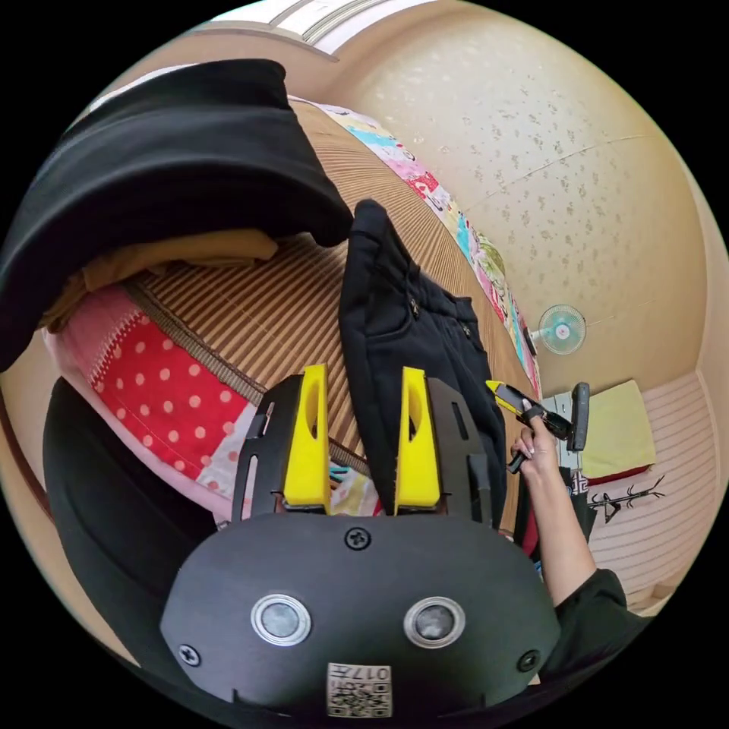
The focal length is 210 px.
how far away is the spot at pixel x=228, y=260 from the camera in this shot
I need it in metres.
Estimated at 0.156 m.
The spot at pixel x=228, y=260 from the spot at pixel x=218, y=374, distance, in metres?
The distance is about 0.105 m.
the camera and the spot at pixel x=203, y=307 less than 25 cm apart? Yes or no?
Yes
